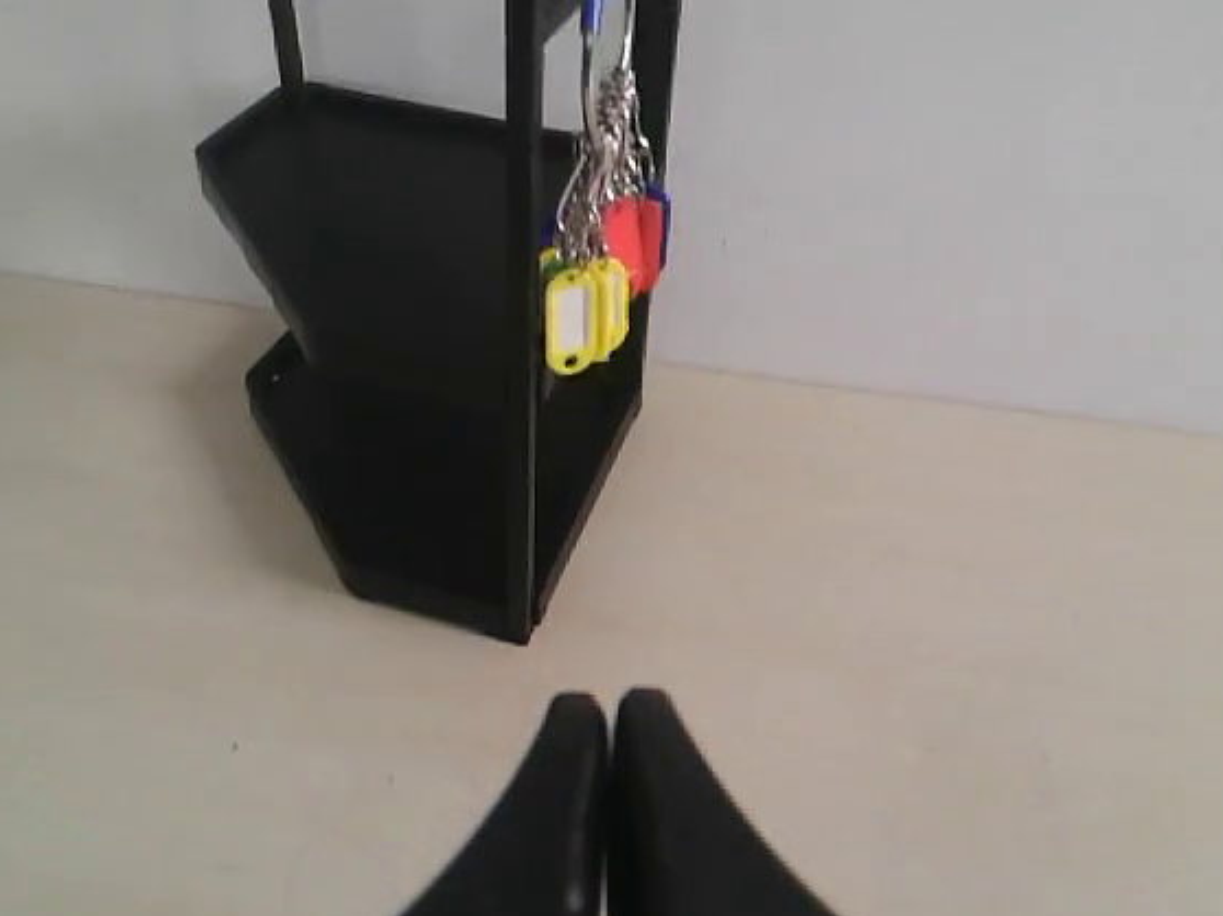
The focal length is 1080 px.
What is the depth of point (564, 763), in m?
0.097
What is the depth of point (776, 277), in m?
0.695
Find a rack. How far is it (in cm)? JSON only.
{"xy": [446, 465], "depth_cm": 64.4}
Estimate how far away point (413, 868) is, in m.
0.471
